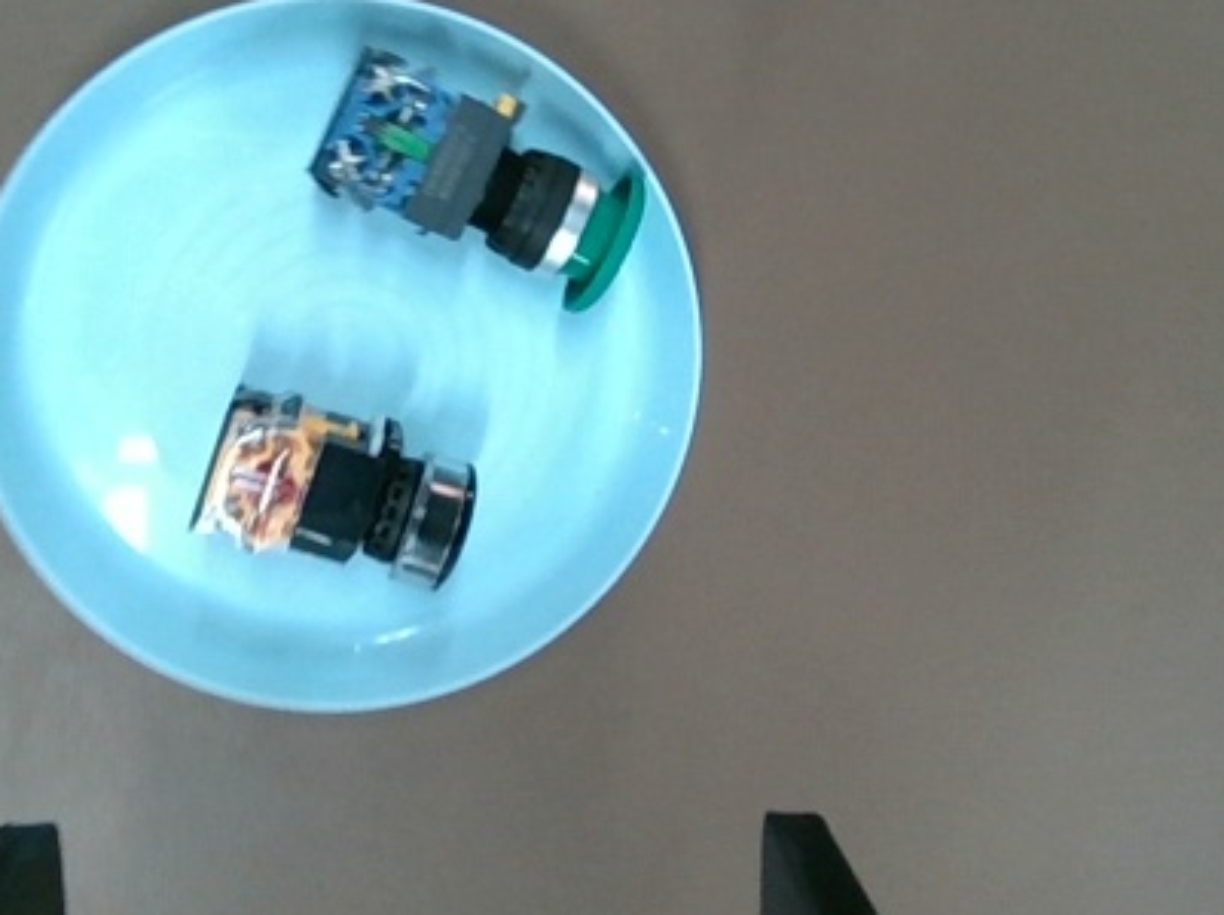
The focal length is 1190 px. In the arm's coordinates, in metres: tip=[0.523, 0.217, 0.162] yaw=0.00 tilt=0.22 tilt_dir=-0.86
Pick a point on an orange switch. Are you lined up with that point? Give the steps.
Orange switch: at (343, 495)
Spot straight below the gripper: (372, 510)
Gap right in the image: about -0.007 m
Gap up in the image: about 0.004 m
Image right, in the arm's axes = (cos(yaw), sin(yaw)) = (cos(0.00), sin(0.00)) = (1.000, 0.000)
Image up, in the arm's axes = (-sin(yaw), cos(yaw)) = (0.000, 1.000)
Move = gap right * image right + gap up * image up = -0.007 * (1.000, 0.000) + 0.004 * (0.000, 1.000) = (-0.007, 0.004) m
Goal = tip + move = (0.523, 0.217) + (-0.007, 0.004) = (0.516, 0.221) m
Distance to move = sqrt((-0.007)^2 + 0.004^2) = 0.008 m
Lined up (within 0.02 m)? 0.008 < 0.02, so yes
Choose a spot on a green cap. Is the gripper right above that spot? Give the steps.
Green cap: at (612, 242)
Spot straight below the gripper: (372, 510)
Gap right in the image: about 0.062 m
Gap up in the image: about 0.065 m
Image right, in the arm's axes = (cos(yaw), sin(yaw)) = (cos(0.00), sin(0.00)) = (1.000, 0.000)
Image up, in the arm's axes = (-sin(yaw), cos(yaw)) = (0.000, 1.000)
Move = gap right * image right + gap up * image up = 0.062 * (1.000, 0.000) + 0.065 * (0.000, 1.000) = (0.062, 0.065) m
Goal = tip + move = (0.523, 0.217) + (0.062, 0.065) = (0.585, 0.282) m
Distance to move = sqrt(0.062^2 + 0.065^2) = 0.090 m
Lined up (within 0.02 m)? 0.090 >= 0.02, so no
